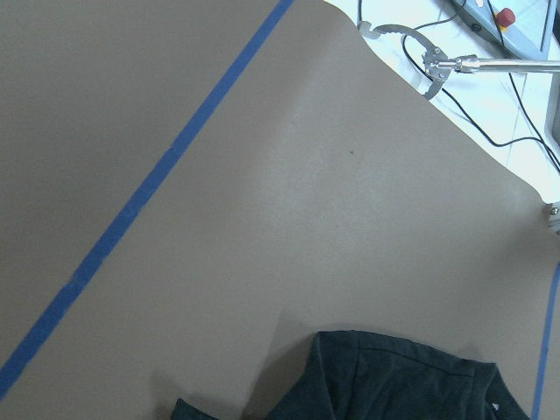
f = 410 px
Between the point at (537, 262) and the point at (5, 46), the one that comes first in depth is the point at (5, 46).
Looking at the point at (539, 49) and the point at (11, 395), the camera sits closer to the point at (11, 395).
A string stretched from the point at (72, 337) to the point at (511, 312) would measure 37.8 centimetres.
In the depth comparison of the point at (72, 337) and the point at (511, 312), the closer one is the point at (72, 337).
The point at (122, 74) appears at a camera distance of 28.3 centimetres.
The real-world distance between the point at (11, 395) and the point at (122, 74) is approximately 20.7 centimetres.
